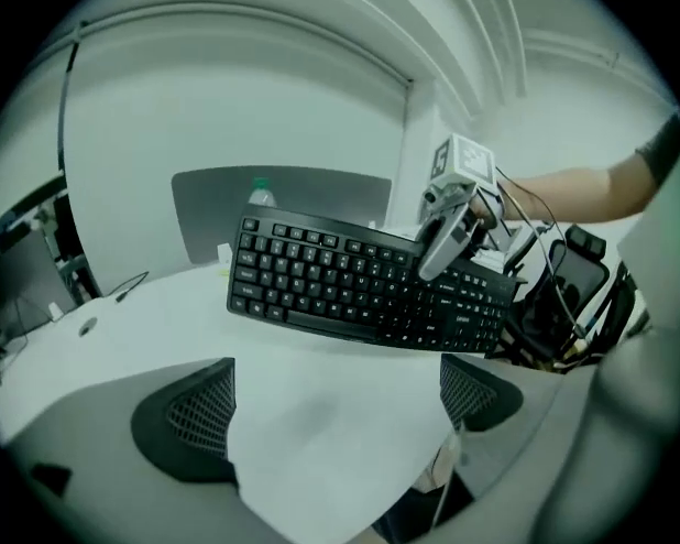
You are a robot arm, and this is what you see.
**Question:** From the camera, how far is the keyboard at (x=354, y=290) (cm)? Format: JSON
**Answer:** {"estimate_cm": 19}

**Question:** At what distance from the camera does the spot at pixel (x=469, y=235) appear (cm)? Format: JSON
**Answer:** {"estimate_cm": 16}

